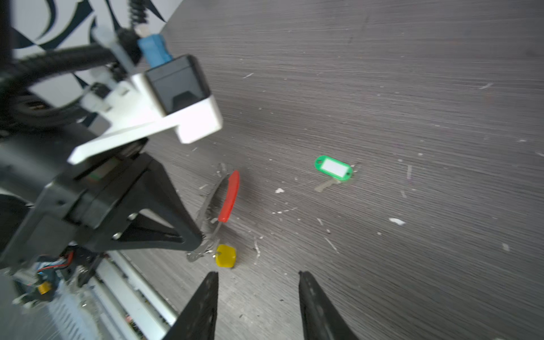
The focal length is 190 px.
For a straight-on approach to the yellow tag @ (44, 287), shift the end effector 33.6 cm to the left and 19.9 cm down.
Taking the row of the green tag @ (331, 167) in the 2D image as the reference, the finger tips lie below it.
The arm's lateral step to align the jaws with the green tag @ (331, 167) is 9.7 cm to the right.
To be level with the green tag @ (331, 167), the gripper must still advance 16.1 cm.
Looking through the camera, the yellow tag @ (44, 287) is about 29.9 cm away.
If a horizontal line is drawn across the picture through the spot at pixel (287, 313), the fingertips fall above it.
